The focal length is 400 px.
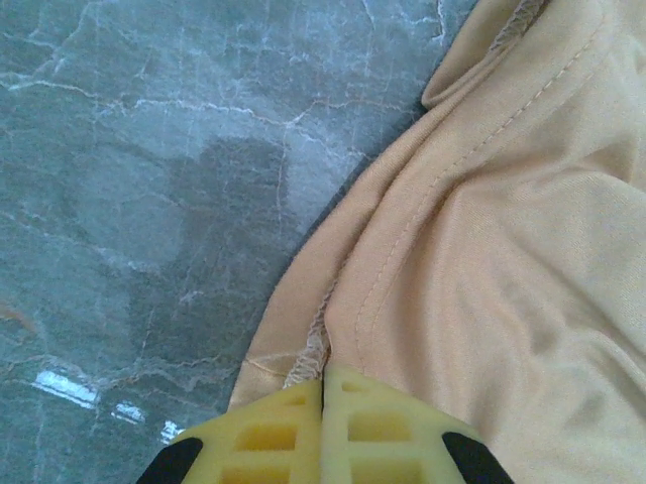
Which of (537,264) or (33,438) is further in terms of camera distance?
(537,264)

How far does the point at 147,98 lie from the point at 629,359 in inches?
6.49

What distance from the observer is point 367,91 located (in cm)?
10.6

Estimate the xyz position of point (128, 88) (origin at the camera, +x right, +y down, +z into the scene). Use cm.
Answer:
(-4.5, -3.7, 9.4)

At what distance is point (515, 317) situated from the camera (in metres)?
0.123

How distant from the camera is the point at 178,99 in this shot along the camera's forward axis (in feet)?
0.318

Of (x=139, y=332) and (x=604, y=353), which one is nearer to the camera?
(x=139, y=332)

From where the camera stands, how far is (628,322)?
0.415ft

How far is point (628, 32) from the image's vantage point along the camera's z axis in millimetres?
112

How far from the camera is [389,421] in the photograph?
70 mm

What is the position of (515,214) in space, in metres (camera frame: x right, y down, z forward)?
(0.058, -0.008, 0.116)

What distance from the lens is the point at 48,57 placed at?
90 mm

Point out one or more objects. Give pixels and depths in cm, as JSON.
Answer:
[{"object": "t-shirt", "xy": [485, 282], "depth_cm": 11.9}]

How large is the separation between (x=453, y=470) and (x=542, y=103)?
97mm

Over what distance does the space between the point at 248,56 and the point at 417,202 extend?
0.191ft

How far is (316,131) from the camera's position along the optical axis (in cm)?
10.5

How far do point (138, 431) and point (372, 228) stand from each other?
84 millimetres
